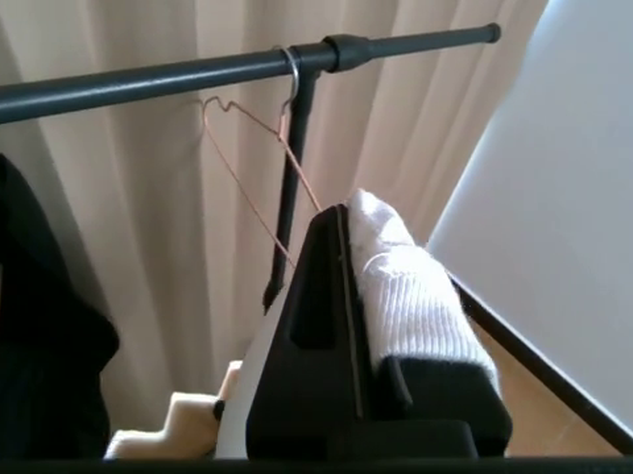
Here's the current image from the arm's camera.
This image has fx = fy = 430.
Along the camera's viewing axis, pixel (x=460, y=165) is 1.47 m out.
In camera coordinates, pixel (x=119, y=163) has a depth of 0.68 m.
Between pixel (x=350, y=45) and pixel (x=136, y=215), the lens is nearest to pixel (x=350, y=45).
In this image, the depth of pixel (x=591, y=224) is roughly 1.25 m.
